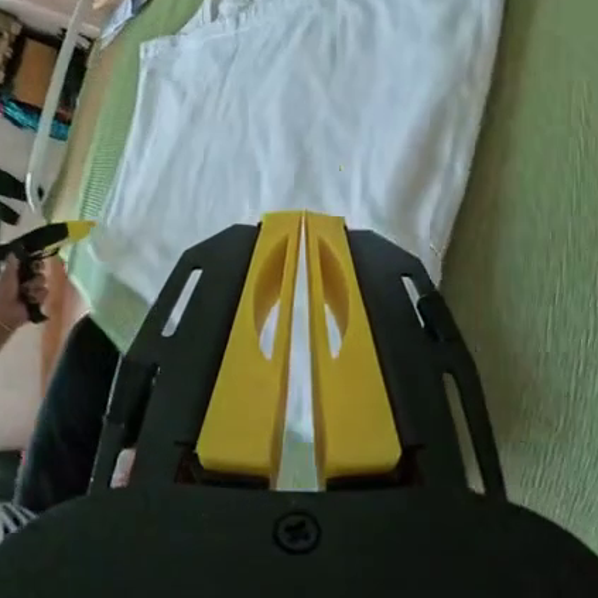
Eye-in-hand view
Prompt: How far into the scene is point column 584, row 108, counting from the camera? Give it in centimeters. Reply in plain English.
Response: About 15.6 centimeters.

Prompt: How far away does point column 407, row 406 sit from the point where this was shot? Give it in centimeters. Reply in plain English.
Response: Roughly 7.2 centimeters from the viewpoint.

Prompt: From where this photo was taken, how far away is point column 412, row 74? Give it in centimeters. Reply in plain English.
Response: About 21.9 centimeters from the camera.

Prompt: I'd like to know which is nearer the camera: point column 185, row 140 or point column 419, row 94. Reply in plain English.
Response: Point column 419, row 94, it seems.

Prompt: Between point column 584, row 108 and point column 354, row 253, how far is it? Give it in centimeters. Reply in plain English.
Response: I'd say 16.6 centimeters.

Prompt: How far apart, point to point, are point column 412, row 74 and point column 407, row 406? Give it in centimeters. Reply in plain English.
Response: Roughly 22.5 centimeters.

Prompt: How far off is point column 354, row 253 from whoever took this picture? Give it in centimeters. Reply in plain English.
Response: 10.2 centimeters or so.

